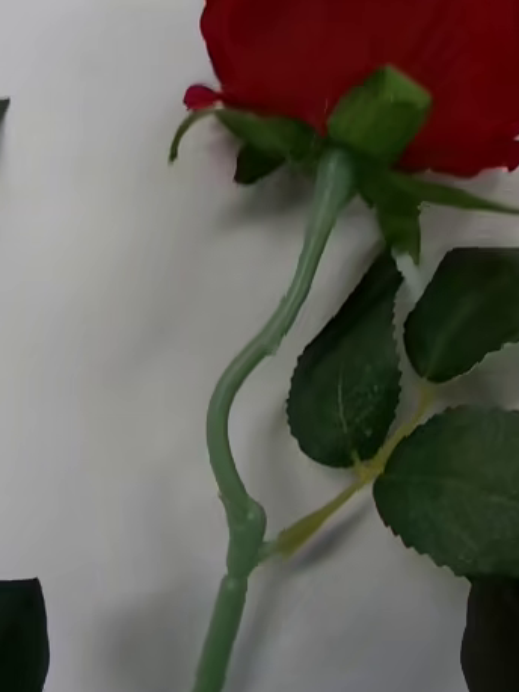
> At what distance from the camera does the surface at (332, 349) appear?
136 mm
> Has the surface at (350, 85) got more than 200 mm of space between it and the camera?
No
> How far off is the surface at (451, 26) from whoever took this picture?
108 mm
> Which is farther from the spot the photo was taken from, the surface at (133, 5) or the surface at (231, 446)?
The surface at (133, 5)
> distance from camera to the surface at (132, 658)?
135 mm
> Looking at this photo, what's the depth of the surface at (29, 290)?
154 mm
